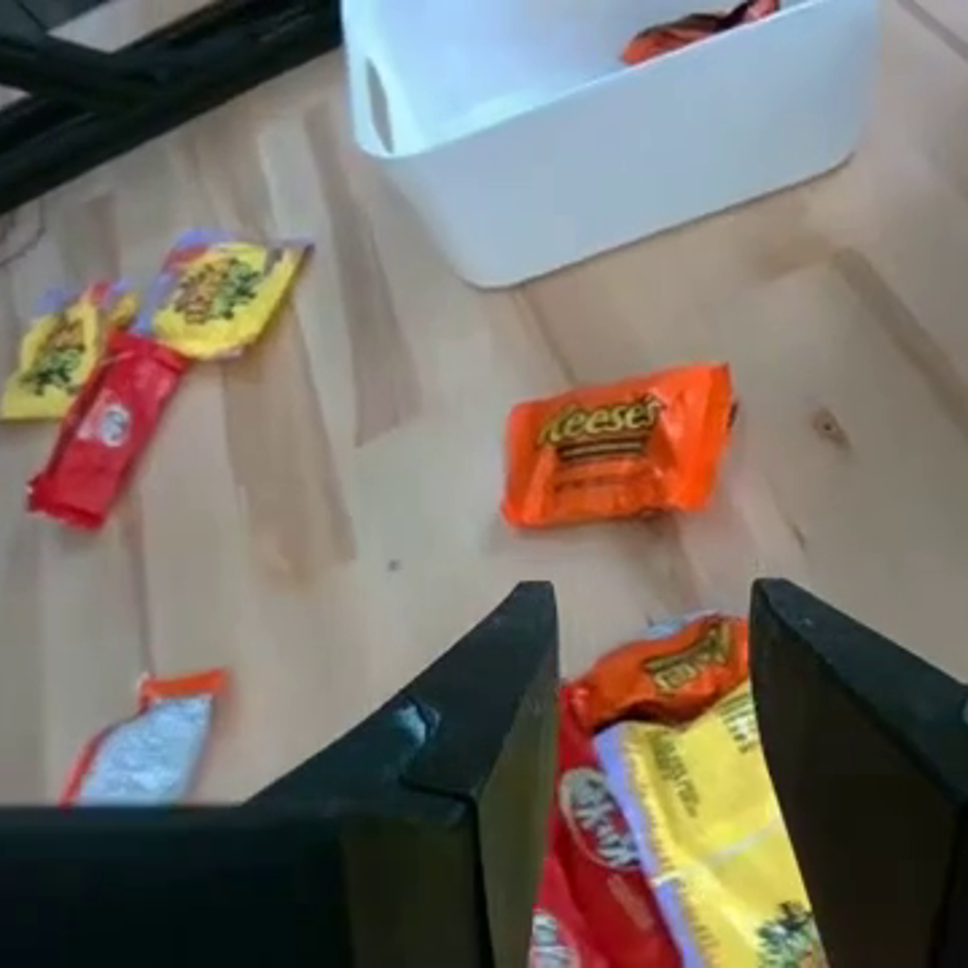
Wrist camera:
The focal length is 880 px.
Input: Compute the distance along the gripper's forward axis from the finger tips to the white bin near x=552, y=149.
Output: 23.6 cm.
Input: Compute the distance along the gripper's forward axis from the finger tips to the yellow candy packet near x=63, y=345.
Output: 30.7 cm.
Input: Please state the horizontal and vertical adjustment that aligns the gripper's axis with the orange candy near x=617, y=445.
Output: Left by 0.3 cm, down by 3.8 cm.
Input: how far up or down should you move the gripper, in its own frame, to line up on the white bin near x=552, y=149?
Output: Up by 5.6 cm.
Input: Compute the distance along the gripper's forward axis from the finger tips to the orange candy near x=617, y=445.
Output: 18.7 cm.
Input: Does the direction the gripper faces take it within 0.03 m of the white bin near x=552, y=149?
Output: No.
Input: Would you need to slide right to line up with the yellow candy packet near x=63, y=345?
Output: No.
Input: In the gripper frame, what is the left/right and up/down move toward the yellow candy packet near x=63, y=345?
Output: Left by 25.8 cm, down by 2.8 cm.
